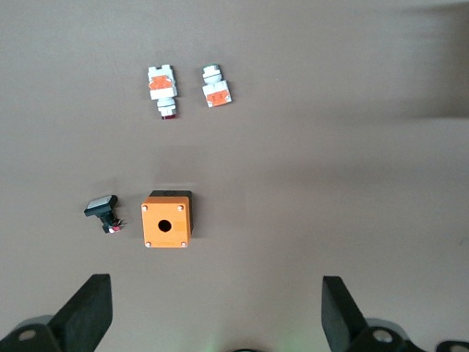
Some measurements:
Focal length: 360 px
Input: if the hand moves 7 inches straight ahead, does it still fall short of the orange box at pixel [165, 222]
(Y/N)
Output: Y
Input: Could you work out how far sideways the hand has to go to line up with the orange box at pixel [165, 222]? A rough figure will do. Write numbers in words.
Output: left four inches
